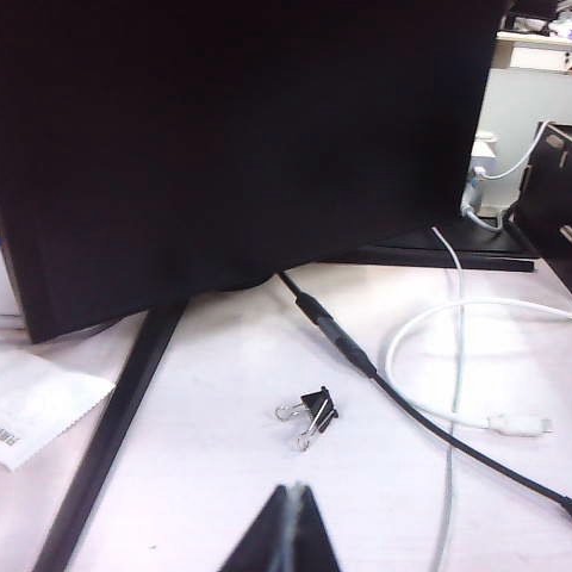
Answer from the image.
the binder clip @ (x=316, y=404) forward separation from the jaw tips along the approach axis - 0.18 metres.
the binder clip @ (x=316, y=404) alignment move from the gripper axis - 0.01 metres left, then 0.13 metres down.
